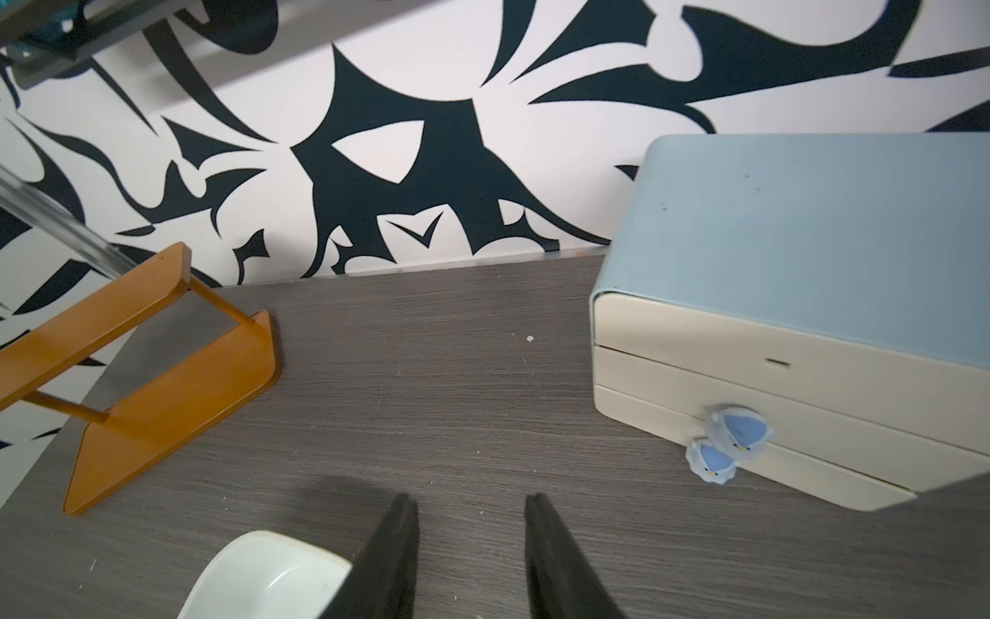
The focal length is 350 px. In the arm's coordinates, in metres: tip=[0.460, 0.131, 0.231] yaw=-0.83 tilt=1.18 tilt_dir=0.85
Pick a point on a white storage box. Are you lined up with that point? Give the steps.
White storage box: pixel (792, 293)
Spot straight below the gripper: (562, 581)
Offset right in the image: about 0.131 m
Offset up in the image: about 0.084 m
Image right, in the arm's axes = (cos(yaw), sin(yaw)) = (cos(-0.83), sin(-0.83)) = (0.675, -0.738)
Image up, in the arm's axes = (-sin(yaw), cos(yaw)) = (0.738, 0.675)
Move = offset right * image right + offset up * image up = 0.131 * (0.675, -0.738) + 0.084 * (0.738, 0.675) = (0.150, -0.040) m
New position = tip + move = (0.460, 0.131) + (0.150, -0.040) = (0.610, 0.091) m
Distance to move = sqrt(0.150^2 + (-0.040)^2) = 0.155 m
Lined up (within 0.02 m)? 0.155 >= 0.02, so no
